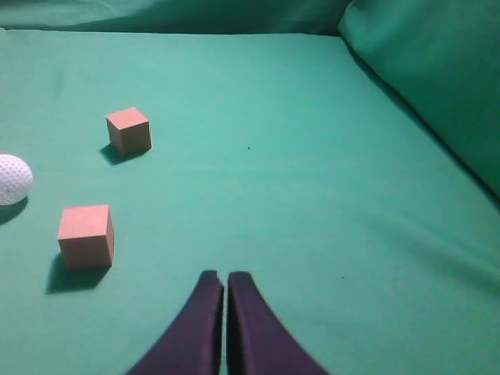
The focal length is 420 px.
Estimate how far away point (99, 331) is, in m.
0.25
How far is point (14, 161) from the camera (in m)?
0.33
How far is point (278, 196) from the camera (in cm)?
35.2
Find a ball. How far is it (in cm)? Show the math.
Pixel: (4, 178)
Endpoints: (4, 154), (4, 205)
Apparent size = 205 - 154 = 51 px
Physical size: about 3.9 cm
Depth = focal length * physical size / apparent size = 420 * 3.9 / 51 = 32.1 cm
